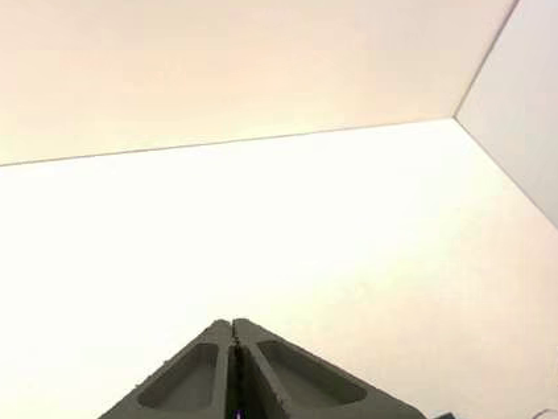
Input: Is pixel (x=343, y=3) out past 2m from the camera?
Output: nope
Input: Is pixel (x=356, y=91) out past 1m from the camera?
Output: nope
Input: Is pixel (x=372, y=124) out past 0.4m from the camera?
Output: yep
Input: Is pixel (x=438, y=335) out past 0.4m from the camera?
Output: yep
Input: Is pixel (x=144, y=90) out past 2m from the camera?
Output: nope
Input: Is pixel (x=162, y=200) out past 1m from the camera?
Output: nope
